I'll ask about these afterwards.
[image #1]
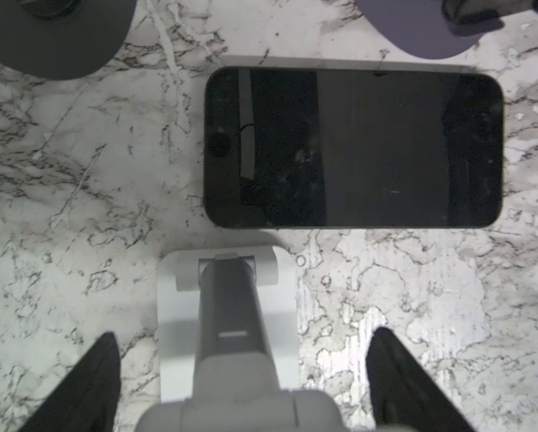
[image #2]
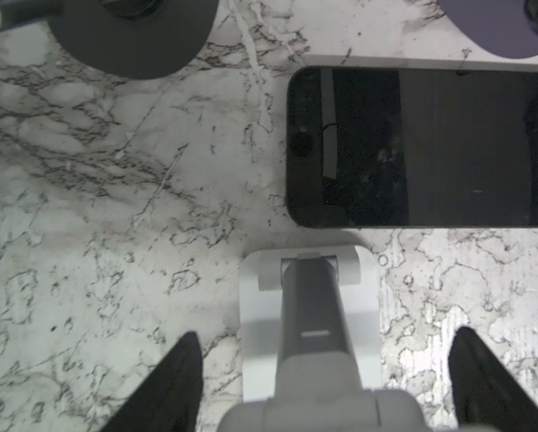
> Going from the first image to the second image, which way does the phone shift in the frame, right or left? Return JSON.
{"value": "right"}
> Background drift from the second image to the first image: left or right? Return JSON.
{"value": "left"}
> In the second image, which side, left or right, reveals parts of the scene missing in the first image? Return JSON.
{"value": "left"}
